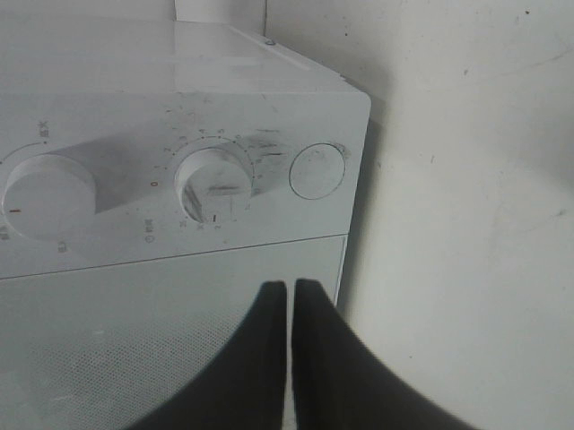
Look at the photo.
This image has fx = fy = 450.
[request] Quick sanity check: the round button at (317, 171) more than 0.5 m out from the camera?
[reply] no
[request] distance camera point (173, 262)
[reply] approx. 0.253 m
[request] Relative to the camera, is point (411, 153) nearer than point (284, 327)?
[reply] no
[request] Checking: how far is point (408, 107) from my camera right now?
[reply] approx. 0.251 m
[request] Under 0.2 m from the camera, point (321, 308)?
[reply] yes
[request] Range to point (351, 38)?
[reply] approx. 0.306 m
